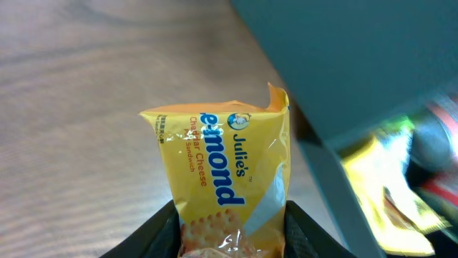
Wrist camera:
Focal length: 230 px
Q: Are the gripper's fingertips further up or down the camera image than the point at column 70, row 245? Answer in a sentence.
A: In the camera image, the gripper's fingertips appear further up.
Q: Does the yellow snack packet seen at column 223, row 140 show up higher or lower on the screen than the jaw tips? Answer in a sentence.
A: In the image, the yellow snack packet seen at column 223, row 140 appears higher than the jaw tips.
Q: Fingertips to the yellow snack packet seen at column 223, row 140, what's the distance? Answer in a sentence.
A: Distance from the claw tips to the yellow snack packet seen at column 223, row 140 is estimated at 1.4in.
